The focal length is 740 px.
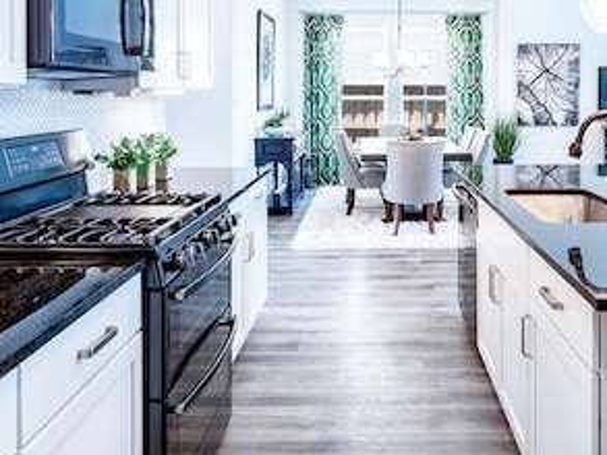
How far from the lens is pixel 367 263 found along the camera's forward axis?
562 cm

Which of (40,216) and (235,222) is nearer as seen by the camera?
(40,216)

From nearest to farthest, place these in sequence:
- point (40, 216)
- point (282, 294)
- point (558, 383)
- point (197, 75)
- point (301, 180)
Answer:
point (558, 383), point (40, 216), point (197, 75), point (282, 294), point (301, 180)

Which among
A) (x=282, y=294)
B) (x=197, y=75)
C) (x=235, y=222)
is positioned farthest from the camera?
(x=282, y=294)

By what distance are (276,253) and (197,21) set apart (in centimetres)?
274

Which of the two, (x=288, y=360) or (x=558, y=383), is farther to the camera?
(x=288, y=360)

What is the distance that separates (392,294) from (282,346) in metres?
1.15

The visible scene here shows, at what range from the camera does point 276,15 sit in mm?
9104

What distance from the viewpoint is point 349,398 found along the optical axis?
3.15 m

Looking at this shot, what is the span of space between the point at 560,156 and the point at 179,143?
18.8 feet

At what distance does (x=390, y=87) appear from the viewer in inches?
401

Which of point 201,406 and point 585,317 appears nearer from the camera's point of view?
point 585,317

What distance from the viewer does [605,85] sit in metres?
9.82

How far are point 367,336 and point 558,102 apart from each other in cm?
702

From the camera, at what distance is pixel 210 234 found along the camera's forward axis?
2428 mm

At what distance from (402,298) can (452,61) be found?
6.21 m

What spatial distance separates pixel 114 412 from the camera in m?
1.79

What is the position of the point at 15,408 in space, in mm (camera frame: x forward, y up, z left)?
(1293, -295, 468)

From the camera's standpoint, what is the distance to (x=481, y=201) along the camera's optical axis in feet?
10.2

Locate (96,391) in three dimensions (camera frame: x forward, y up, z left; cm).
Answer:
(166, -35, 44)

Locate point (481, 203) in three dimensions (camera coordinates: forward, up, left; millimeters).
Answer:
(3184, 105, -788)

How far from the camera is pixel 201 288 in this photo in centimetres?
234

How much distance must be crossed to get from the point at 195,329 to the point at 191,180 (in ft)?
4.15
